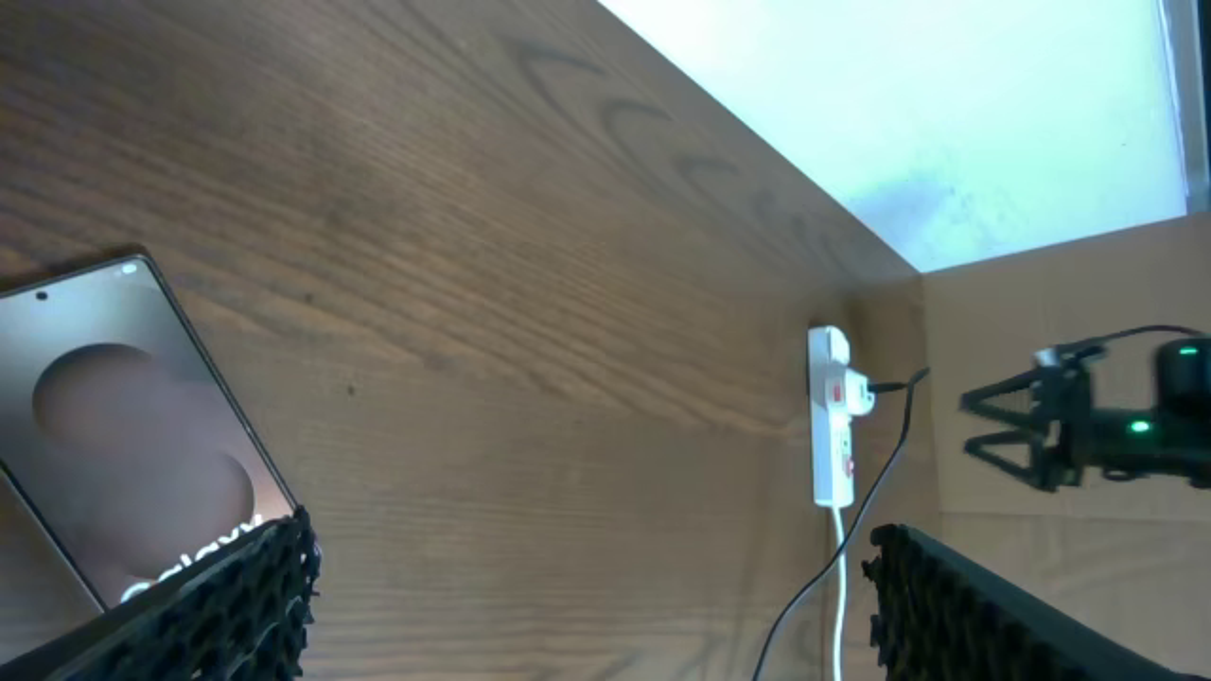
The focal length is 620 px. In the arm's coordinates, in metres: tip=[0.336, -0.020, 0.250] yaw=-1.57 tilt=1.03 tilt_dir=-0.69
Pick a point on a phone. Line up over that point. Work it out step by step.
Phone: at (140, 471)
Spot straight below the gripper: (183, 521)
Error right in the picture ≈ -0.019 m
Error up in the picture ≈ 0.020 m
Picture right, in the arm's axes = (cos(yaw), sin(yaw)) = (cos(-1.57), sin(-1.57)) = (0.001, -1.000)
Picture up, in the arm's axes = (-sin(yaw), cos(yaw)) = (1.000, 0.001)
Move = error right × picture right + error up × picture up = -0.019 × (0.001, -1.000) + 0.020 × (1.000, 0.001) = (0.020, 0.019) m
Target = tip + move = (0.336, -0.020) + (0.020, 0.019) = (0.356, -0.001) m
Length of the move = √(0.020² + 0.019²) = 0.028 m
Lined up before moving (within 0.02 m)? 0.028 ≥ 0.02, so no
